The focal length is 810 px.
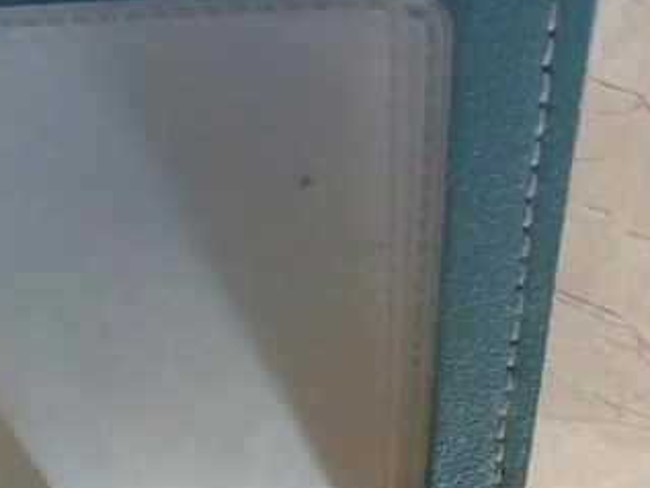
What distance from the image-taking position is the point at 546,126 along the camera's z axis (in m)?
0.090

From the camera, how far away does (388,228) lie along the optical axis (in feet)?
0.297

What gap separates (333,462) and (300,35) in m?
0.052

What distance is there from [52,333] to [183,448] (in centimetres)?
2.2

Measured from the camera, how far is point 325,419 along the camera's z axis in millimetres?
99

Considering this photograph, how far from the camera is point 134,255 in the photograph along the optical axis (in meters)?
0.087

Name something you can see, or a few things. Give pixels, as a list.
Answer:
- clear sleeve leaf (183, 396)

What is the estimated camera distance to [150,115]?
8.2cm

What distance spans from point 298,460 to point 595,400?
42 mm

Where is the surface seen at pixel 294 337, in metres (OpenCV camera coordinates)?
(-0.004, 0.011, 0.094)

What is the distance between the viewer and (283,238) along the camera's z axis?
8.9 cm

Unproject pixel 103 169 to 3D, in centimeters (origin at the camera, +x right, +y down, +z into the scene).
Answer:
(-2.3, -0.8, 8.3)

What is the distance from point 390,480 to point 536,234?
36 millimetres

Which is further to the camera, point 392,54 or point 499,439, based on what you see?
point 499,439

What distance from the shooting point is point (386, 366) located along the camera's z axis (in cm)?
9.7

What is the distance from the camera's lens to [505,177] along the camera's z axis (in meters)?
0.091
